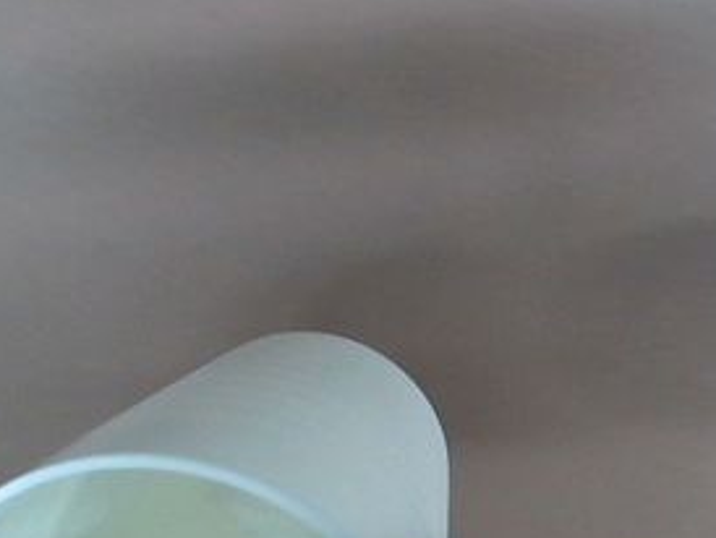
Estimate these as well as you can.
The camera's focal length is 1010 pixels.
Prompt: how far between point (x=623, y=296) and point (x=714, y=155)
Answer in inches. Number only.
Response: 1.8

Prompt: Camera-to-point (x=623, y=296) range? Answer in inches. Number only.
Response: 11.0

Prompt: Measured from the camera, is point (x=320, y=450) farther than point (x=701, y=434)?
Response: No

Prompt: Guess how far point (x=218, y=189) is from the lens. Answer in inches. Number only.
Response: 11.9

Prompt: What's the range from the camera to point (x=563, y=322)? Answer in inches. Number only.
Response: 11.2

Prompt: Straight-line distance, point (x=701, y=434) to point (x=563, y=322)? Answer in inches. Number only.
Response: 2.0

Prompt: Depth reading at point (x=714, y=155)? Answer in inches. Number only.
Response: 10.4

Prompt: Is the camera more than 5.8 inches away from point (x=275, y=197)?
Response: Yes

